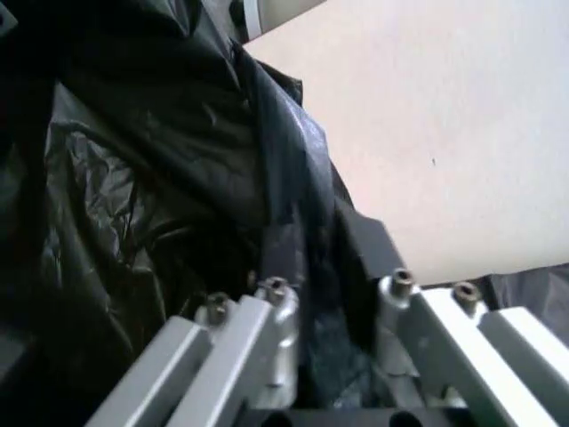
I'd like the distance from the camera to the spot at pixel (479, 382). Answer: 5.5 cm
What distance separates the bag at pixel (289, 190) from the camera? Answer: 12.9 cm
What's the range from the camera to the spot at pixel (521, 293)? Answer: 28.0 cm
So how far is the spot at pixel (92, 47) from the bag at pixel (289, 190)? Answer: 12.2 cm
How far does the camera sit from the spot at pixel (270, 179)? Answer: 13.3 cm
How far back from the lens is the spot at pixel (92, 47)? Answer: 15.2 cm
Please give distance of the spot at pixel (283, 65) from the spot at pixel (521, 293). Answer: 43.0 cm
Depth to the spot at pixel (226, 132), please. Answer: 15.0 cm
